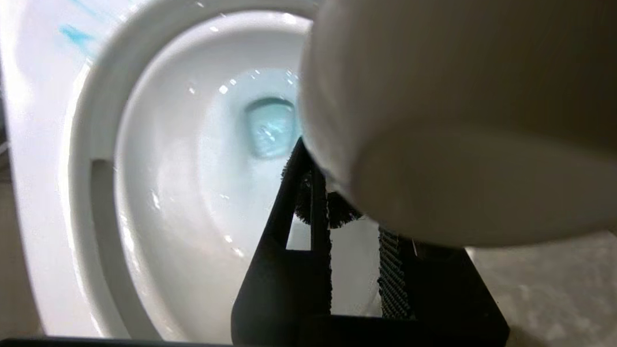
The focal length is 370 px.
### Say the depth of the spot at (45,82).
About 29.7 centimeters.

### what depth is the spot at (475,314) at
Around 7.4 centimeters.

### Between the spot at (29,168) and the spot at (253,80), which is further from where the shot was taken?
The spot at (253,80) is the farther one.

